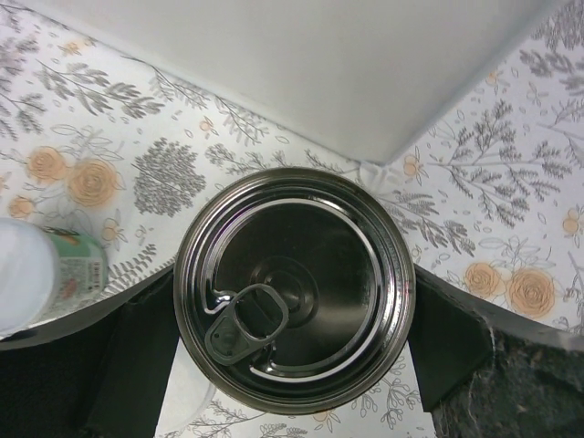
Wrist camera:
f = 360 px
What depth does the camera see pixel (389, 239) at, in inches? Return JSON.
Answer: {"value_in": 4.5}
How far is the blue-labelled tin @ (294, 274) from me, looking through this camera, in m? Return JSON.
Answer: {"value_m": 0.120}
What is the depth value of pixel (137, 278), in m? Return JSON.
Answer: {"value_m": 0.274}
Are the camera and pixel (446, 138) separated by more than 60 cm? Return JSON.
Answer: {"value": false}
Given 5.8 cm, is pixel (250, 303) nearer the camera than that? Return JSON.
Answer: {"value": false}
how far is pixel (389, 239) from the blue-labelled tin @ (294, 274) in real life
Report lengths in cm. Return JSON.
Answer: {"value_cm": 3.3}
